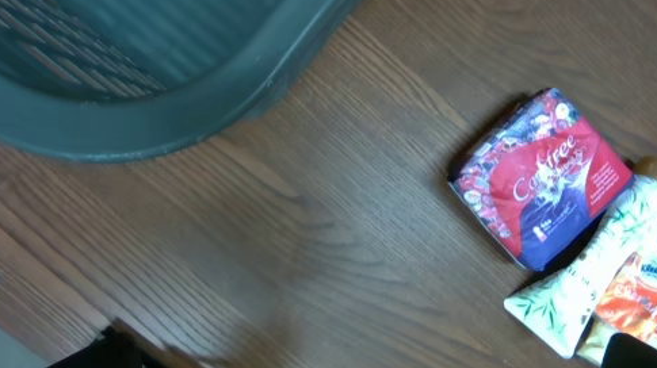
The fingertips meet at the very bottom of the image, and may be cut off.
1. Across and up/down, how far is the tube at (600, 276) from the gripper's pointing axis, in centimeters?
21.9 centimeters to the right, 16.7 centimeters down
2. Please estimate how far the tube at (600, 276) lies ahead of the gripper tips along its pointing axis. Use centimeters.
26.4 centimeters
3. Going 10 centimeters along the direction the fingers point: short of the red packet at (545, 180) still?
Yes
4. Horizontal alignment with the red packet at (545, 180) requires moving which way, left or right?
Right
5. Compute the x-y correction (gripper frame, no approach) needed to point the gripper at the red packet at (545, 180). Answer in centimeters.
15.8 centimeters to the right, 7.9 centimeters down
